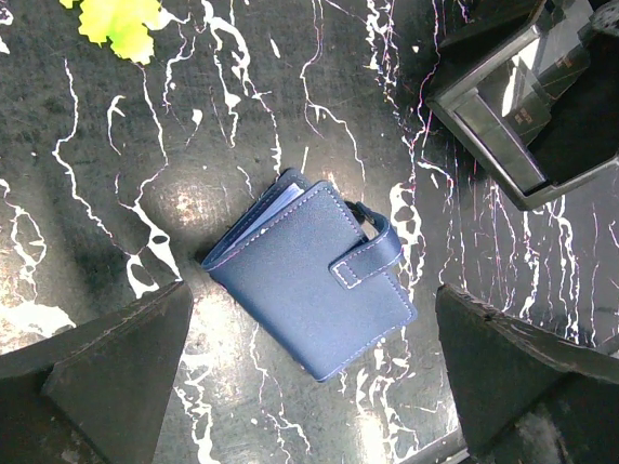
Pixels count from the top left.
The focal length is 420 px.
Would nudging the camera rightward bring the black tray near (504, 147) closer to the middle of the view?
Yes.
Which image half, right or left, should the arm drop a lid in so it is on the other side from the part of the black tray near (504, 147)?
Left.
